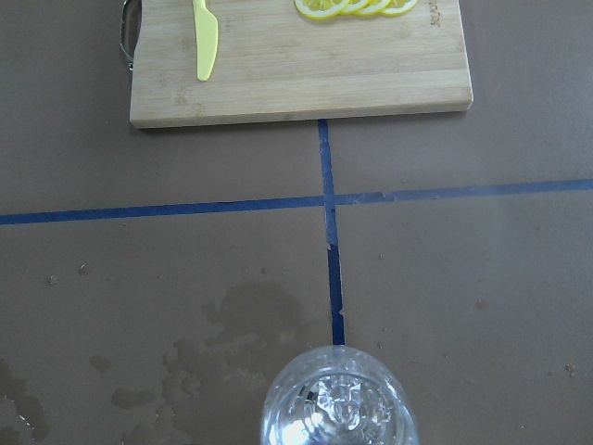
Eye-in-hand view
Operator: depth of pixel [275, 180]
Answer in a sentence.
Robot: Pixel [275, 180] appears at a camera distance of 16.1 inches.
Operator: How much distance separates the camera from pixel [384, 213]? Answer in a sentence.
Robot: The camera is separated from pixel [384, 213] by 15.6 inches.
Operator: Which object, pixel [144, 417] or pixel [307, 135], has more distance to the camera? Answer in a sentence.
Robot: Comparing pixel [144, 417] with pixel [307, 135], the object at greater depth is pixel [307, 135].
Operator: How far into the scene is pixel [437, 246], counting from the camera? Answer in a sentence.
Robot: The z-distance from the camera to pixel [437, 246] is 15.2 inches.
Operator: Estimate how far from the lens pixel [509, 240] is. Answer in a sentence.
Robot: Measured from the camera, pixel [509, 240] is 15.1 inches away.
